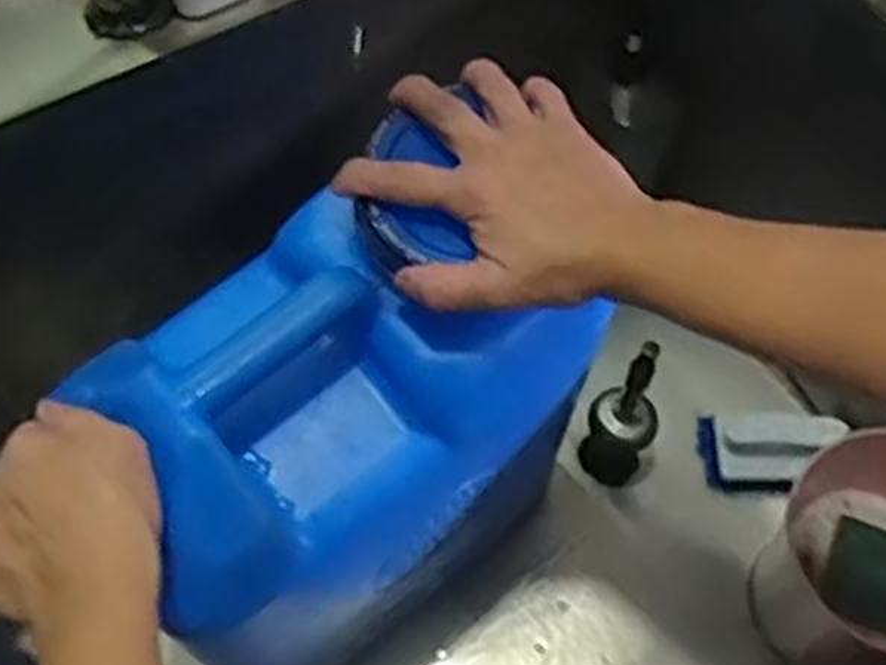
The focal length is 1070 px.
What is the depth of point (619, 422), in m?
0.81
